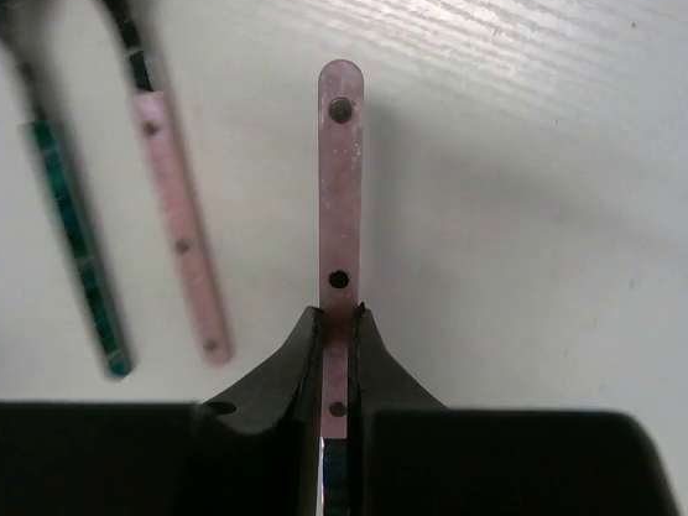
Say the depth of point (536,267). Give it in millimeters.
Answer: about 186 millimetres
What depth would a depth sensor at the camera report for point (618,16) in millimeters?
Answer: about 154 millimetres
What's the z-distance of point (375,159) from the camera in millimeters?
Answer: about 181 millimetres
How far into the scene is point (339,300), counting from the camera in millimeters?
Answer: about 143 millimetres
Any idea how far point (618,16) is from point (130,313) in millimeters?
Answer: about 221 millimetres
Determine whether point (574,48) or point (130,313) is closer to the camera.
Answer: point (574,48)
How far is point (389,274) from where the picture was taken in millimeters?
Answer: about 195 millimetres
